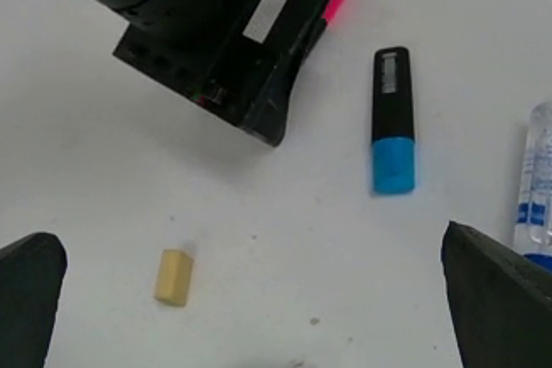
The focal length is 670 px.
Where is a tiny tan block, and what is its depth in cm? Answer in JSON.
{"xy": [176, 267], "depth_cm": 42.2}
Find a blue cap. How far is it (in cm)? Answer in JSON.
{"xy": [394, 152], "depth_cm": 41.0}
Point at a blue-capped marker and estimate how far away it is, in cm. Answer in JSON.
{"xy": [394, 95], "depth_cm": 43.1}
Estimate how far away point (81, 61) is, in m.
0.565
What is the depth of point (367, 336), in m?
0.382
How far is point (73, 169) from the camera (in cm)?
51.4
